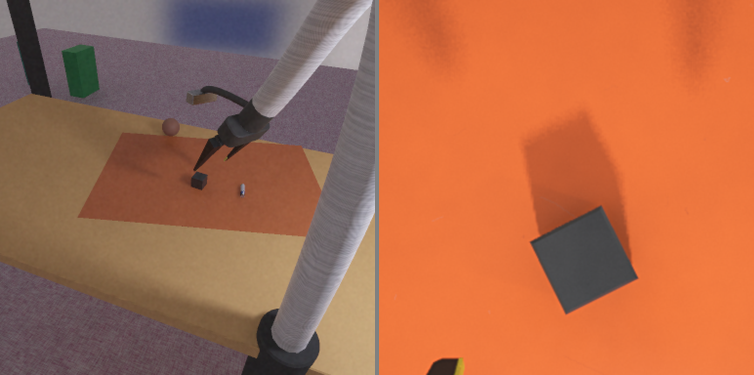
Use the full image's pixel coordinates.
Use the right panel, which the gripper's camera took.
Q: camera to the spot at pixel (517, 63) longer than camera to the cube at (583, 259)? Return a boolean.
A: True
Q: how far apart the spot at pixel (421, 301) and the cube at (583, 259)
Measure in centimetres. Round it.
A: 8 centimetres or so.
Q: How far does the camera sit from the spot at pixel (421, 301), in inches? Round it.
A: Depth: 8 inches.
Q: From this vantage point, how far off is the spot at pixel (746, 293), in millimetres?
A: That's 204 millimetres.
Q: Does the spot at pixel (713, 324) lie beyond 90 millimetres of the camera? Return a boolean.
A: True
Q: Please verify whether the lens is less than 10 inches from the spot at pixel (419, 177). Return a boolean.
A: True
